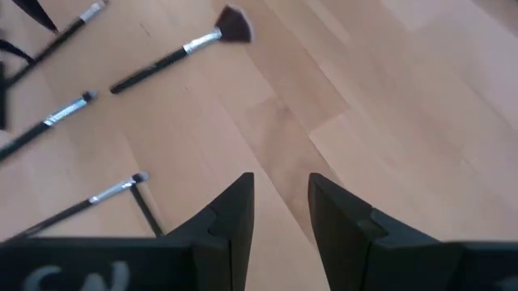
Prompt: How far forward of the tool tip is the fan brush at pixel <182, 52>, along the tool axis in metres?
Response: 0.181 m.

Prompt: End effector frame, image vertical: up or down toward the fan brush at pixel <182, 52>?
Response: Up.

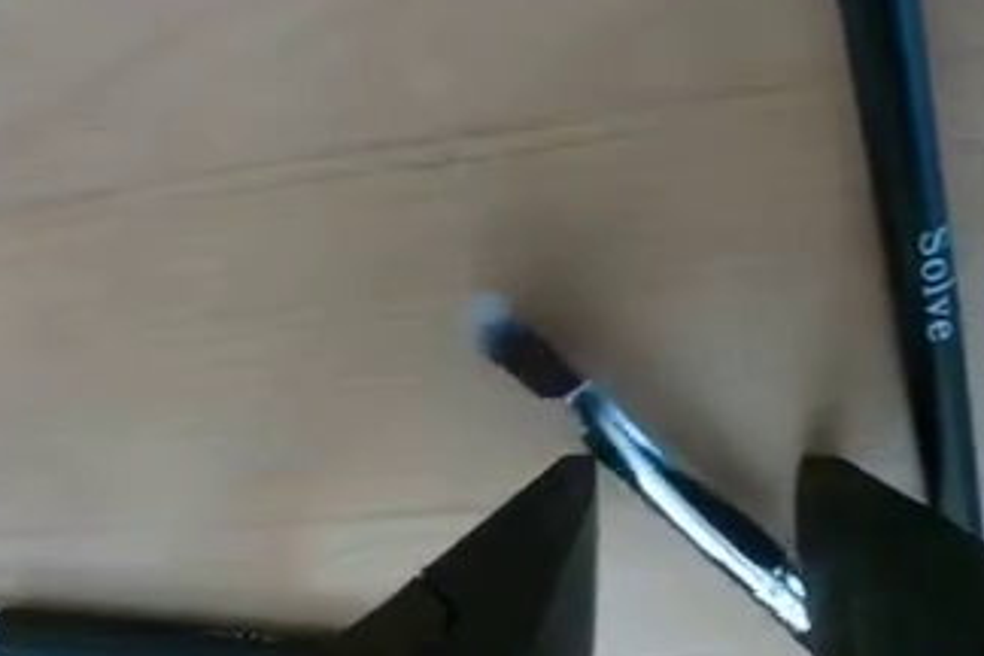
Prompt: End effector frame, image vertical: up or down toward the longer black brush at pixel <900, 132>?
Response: Up.

